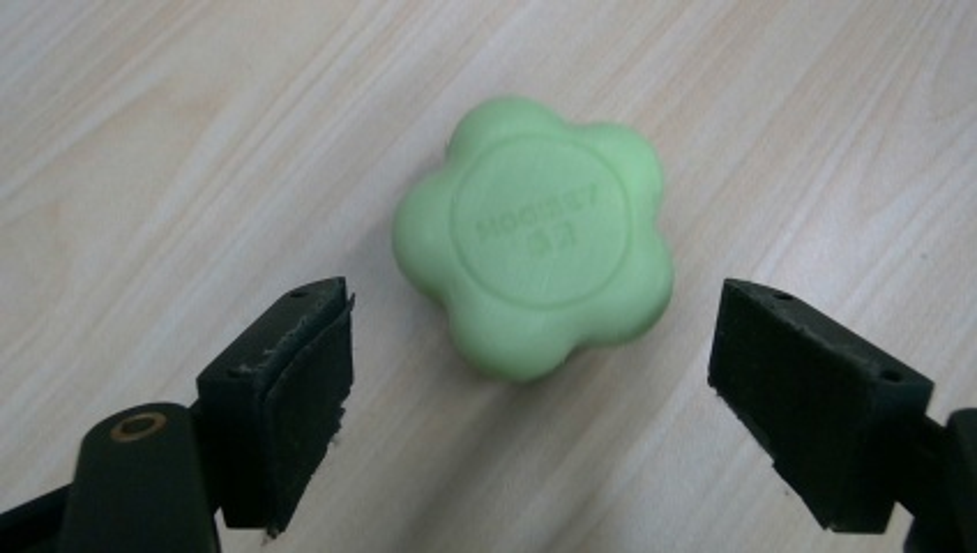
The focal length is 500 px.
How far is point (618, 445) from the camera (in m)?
0.13
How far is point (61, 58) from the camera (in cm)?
15.3
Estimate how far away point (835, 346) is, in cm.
7.0
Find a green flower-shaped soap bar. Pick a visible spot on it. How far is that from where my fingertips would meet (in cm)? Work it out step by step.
Where the fingertips would meet: at (531, 309), depth ≈ 11.4 cm
Green flower-shaped soap bar: at (531, 247), depth ≈ 10.5 cm
Ahead = object depth - fingertip depth = 10.5 - 11.4 = -0.9 cm
Right of the fingertips ≈ -0.1 cm
Down from the fingertips ≈ -1.4 cm
Distance = √(ahead² + right² + down²) = √((-0.9)² + (-0.1)² + (-1.4)²) = 1.7 cm
